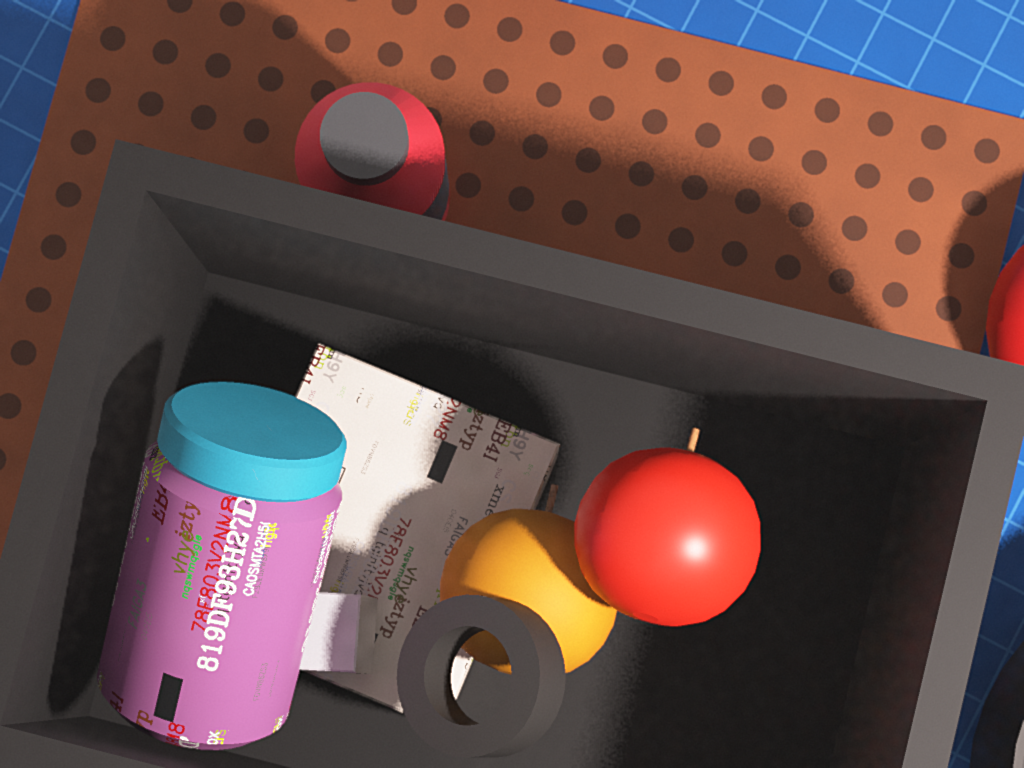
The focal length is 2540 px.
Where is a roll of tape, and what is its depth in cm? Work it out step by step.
Pixel: (434, 674)
Endpoints: (397, 676), (565, 676)
Size in pixels = 565 - 397 = 168 px
Actual size ≈ 5.6 cm
Distance from the camera = focal length × actual size / size in pixels = 2540 × 5.6 / 168 = 84.7 cm
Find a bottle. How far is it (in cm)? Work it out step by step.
Pixel: (375, 149)
Endpoints: (302, 124), (445, 160)
Size in pixels = √((445 - 302)² + (160 - 124)²) = 147 px
Actual size ≈ 5.2 cm
Distance from the camera = focal length × actual size / size in pixels = 2540 × 5.2 / 147 = 89.9 cm
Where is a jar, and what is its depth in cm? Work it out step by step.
Pixel: (222, 565)
Endpoints: (177, 744), (266, 388)
Size in pixels = √((266 - 177)² + (744 - 388)²) = 367 px
Actual size ≈ 11.9 cm
Distance from the camera = focal length × actual size / size in pixels = 2540 × 11.9 / 367 = 82.4 cm
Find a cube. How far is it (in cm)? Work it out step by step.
Pixel: (341, 634)
Endpoints: (335, 671), (341, 594)
Size in pixels = √((341 - 335)² + (671 - 594)²) = 77 px
Actual size ≈ 2.6 cm
Distance from the camera = focal length × actual size / size in pixels = 2540 × 2.6 / 77 = 85.8 cm
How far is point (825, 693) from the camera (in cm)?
95.2
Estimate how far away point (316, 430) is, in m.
0.818
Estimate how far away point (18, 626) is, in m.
0.788
